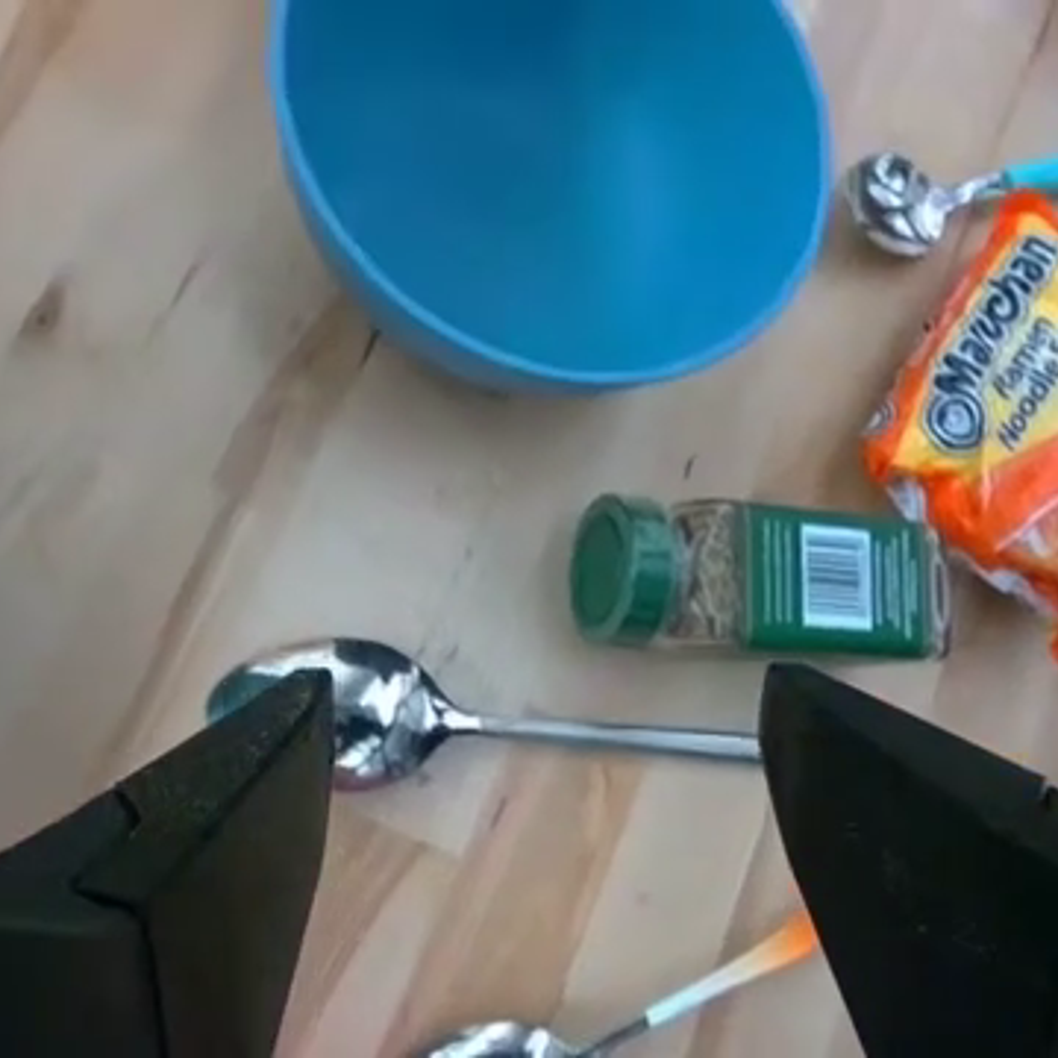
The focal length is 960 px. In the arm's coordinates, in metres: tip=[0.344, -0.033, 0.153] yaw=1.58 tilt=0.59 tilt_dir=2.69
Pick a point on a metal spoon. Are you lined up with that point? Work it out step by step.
Metal spoon: at (395, 715)
Where the gripper would land: (337, 703)
Error right in the image ≈ 0.015 m
Error up in the image ≈ -0.003 m
Image right, in the arm's axes = (cos(yaw), sin(yaw)) = (cos(1.58), sin(1.58)) = (-0.009, 1.000)
Image up, in the arm's axes = (-sin(yaw), cos(yaw)) = (-1.000, -0.009)
Move = error right * image right + error up * image up = 0.015 * (-0.009, 1.000) + (-0.003) * (-1.000, -0.009) = (0.003, 0.015) m
New position = tip + move = (0.344, -0.033) + (0.003, 0.015) = (0.347, -0.018) m
Length of the move = sqrt(0.003^2 + 0.015^2) = 0.015 m
Lined up (within 0.02 m)? 0.015 < 0.02, so yes
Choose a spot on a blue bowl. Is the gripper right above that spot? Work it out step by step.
Blue bowl: at (559, 151)
Where the gripper would land: (337, 703)
Error right in the image ≈ 0.066 m
Error up in the image ≈ 0.173 m
Image right, in the arm's axes = (cos(yaw), sin(yaw)) = (cos(1.58), sin(1.58)) = (-0.009, 1.000)
Image up, in the arm's axes = (-sin(yaw), cos(yaw)) = (-1.000, -0.009)
Move = error right * image right + error up * image up = 0.066 * (-0.009, 1.000) + 0.173 * (-1.000, -0.009) = (-0.174, 0.064) m
New position = tip + move = (0.344, -0.033) + (-0.174, 0.064) = (0.170, 0.031) m
Length of the move = sqrt((-0.174)^2 + 0.064^2) = 0.185 m
Lined up (within 0.02 m)? 0.185 >= 0.02, so no
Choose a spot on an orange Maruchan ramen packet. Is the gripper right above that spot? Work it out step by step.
Orange Maruchan ramen packet: at (1041, 430)
Where the gripper would land: (337, 703)
Error right in the image ≈ 0.220 m
Error up in the image ≈ 0.086 m
Image right, in the arm's axes = (cos(yaw), sin(yaw)) = (cos(1.58), sin(1.58)) = (-0.009, 1.000)
Image up, in the arm's axes = (-sin(yaw), cos(yaw)) = (-1.000, -0.009)
Move = error right * image right + error up * image up = 0.220 * (-0.009, 1.000) + 0.086 * (-1.000, -0.009) = (-0.088, 0.219) m
New position = tip + move = (0.344, -0.033) + (-0.088, 0.219) = (0.256, 0.186) m
Length of the move = sqrt((-0.088)^2 + 0.219^2) = 0.236 m
Lined up (within 0.02 m)? 0.236 >= 0.02, so no
